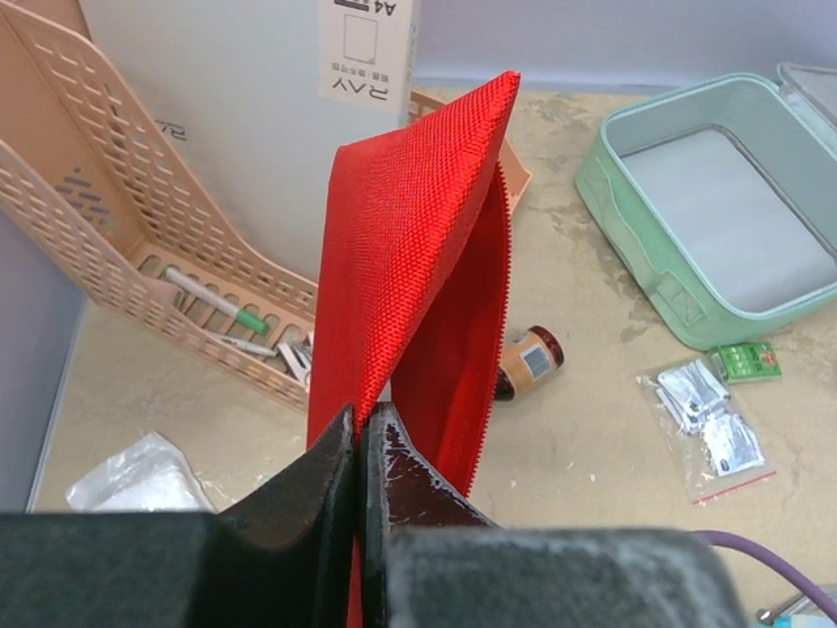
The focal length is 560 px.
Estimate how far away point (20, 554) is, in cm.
3.3
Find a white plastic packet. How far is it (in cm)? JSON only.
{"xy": [144, 480], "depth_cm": 46.8}
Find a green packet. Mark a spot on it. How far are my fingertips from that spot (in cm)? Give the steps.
Where the fingertips would meet: at (371, 414), depth: about 14.8 cm
Green packet: at (744, 363), depth: about 52.7 cm
Forward = object depth - fingertip depth = 52.7 - 14.8 = 37.9 cm
Right of the fingertips: about 33.3 cm
Down from the fingertips: about 1.6 cm
Straight-line distance = sqrt(forward^2 + right^2 + down^2) = sqrt(37.9^2 + 33.3^2 + 1.6^2) = 50.5 cm
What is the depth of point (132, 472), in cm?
47.1
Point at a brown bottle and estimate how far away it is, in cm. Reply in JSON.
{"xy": [532, 356], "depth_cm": 49.6}
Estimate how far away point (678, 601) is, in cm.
3.1
